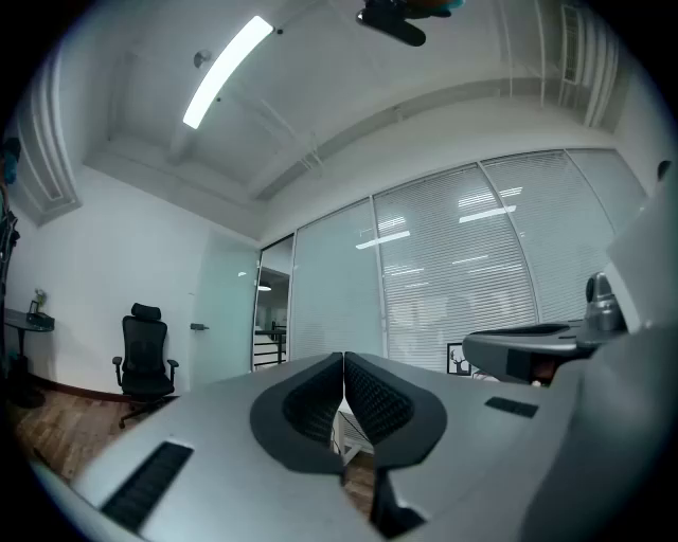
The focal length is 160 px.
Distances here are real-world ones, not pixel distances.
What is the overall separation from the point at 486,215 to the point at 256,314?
3008 mm

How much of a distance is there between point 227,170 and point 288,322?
8.683ft

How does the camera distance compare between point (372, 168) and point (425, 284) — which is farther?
point (372, 168)

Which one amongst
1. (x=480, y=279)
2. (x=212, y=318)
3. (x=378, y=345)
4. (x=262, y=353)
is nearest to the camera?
(x=480, y=279)

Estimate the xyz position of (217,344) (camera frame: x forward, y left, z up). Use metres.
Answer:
(1.702, 1.626, -0.972)

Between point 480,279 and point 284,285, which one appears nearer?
point 480,279

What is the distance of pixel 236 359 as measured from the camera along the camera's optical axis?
1854 millimetres

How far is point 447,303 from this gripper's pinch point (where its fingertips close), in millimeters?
1130

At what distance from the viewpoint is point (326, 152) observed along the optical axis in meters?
2.042

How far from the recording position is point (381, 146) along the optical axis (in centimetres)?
159.5

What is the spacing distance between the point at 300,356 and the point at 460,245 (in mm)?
1769

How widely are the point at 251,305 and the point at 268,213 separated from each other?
1.641 metres

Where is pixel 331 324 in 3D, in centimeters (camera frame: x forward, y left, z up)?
(143.1, 9.0, -49.2)

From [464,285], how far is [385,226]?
0.799m

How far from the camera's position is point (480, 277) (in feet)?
2.882

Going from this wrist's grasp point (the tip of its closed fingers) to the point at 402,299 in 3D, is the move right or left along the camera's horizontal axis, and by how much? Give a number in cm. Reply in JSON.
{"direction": "right", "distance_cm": 45.0}

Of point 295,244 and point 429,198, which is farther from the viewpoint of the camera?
point 295,244

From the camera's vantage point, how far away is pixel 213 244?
1899mm

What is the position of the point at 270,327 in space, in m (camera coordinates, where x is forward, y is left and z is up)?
(2.446, 1.159, -0.935)

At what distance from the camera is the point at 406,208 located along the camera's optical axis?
50.81 inches

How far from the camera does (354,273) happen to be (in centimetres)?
142.6

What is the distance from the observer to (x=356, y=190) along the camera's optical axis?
1.639 metres

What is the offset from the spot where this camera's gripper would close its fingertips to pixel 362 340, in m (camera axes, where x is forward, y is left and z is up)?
(1.125, -0.171, -0.510)

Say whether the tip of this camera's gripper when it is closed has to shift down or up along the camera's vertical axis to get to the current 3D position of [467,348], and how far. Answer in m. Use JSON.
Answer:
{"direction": "down", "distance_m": 0.029}

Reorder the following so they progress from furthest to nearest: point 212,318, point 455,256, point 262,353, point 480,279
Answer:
point 262,353
point 212,318
point 455,256
point 480,279

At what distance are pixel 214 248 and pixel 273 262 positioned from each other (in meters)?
0.978

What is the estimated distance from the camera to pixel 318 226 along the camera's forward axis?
6.015 ft
